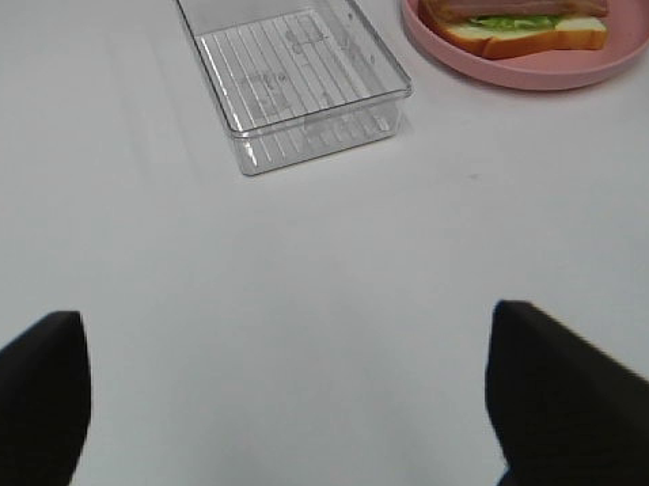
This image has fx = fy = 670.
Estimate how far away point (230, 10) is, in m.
0.584
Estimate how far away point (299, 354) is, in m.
0.384
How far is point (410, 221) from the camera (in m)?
0.444
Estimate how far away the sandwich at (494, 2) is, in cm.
54.0
